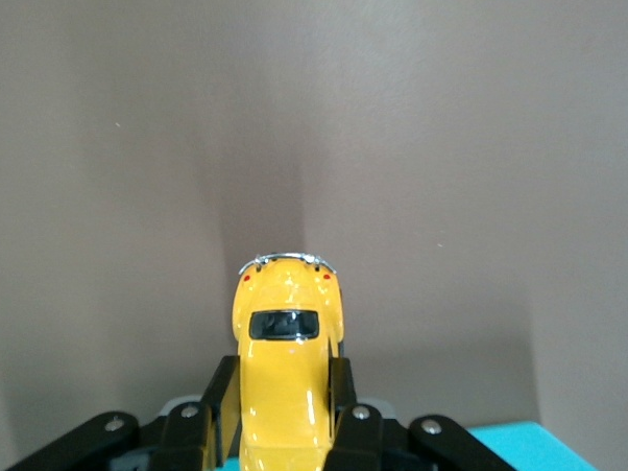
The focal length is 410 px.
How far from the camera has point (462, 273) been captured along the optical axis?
24.5 cm

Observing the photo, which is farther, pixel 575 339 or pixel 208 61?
pixel 575 339

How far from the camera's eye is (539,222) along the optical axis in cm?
24.3

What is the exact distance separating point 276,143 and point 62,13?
0.14 meters

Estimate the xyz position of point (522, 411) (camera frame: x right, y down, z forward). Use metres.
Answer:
(0.132, 0.112, 0.254)

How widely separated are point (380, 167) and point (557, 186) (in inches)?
4.26

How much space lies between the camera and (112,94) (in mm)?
230

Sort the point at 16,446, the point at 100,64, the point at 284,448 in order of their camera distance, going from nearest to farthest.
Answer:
the point at 284,448 < the point at 100,64 < the point at 16,446

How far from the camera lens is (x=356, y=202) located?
0.24 meters

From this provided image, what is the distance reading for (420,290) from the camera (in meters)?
0.24

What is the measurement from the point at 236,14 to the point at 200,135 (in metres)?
0.07

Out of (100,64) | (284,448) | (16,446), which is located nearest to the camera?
(284,448)

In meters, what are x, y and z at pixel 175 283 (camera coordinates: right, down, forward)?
(-0.083, 0.029, 0.241)

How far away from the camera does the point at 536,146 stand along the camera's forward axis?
238 mm

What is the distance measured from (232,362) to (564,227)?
0.695ft

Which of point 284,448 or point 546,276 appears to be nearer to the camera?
point 284,448

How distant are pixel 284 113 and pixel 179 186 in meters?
0.07

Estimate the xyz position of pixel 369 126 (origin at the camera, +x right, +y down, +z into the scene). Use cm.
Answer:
(3.2, -6.3, 23.5)

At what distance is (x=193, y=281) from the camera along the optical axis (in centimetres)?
24.1

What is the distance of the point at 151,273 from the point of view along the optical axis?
24.0 cm

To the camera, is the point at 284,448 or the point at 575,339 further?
the point at 575,339

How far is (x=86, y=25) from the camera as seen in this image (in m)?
0.23

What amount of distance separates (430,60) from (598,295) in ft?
0.58
